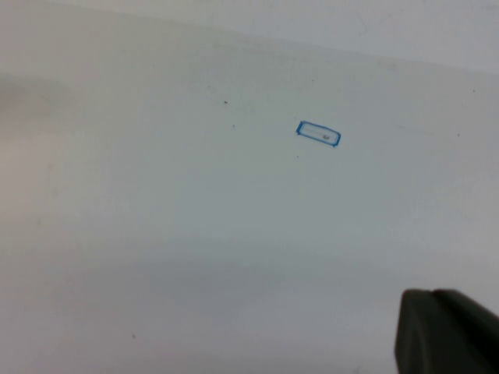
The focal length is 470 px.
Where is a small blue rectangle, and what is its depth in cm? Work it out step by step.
Pixel: (317, 134)
Edges: (298, 126), (339, 140)
Size in pixels = sqrt((339 - 298)^2 + (140 - 126)^2) = 43 px
Actual size ≈ 3.8 cm
Distance from the camera = focal length * actual size / size in pixels = 470 * 3.8 / 43 = 41.5 cm
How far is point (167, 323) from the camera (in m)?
0.26
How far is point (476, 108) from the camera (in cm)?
50.6
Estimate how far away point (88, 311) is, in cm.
25.6
